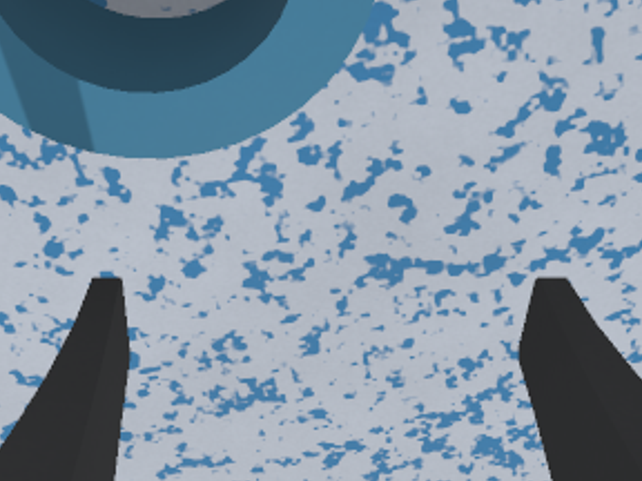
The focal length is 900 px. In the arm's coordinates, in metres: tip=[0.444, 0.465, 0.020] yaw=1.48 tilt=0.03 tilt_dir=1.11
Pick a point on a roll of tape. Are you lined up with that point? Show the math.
Roll of tape: at (103, 52)
Going straight down, the gripper lands at: (314, 218)
Offset right in the picture ≈ -0.027 m
Offset up in the picture ≈ 0.034 m
Picture right, in the arm's axes = (cos(yaw), sin(yaw)) = (cos(1.48), sin(1.48)) = (0.091, 0.996)
Picture up, in the arm's axes = (-sin(yaw), cos(yaw)) = (-0.996, 0.091)
Move = offset right × picture right + offset up × picture up = -0.027 × (0.091, 0.996) + 0.034 × (-0.996, 0.091) = (-0.036, -0.024) m
New position = tip + move = (0.444, 0.465) + (-0.036, -0.024) = (0.408, 0.441) m
Length of the move = √((-0.036)² + (-0.024)²) = 0.043 m
Lined up (within 0.02 m)? 0.043 ≥ 0.02, so no
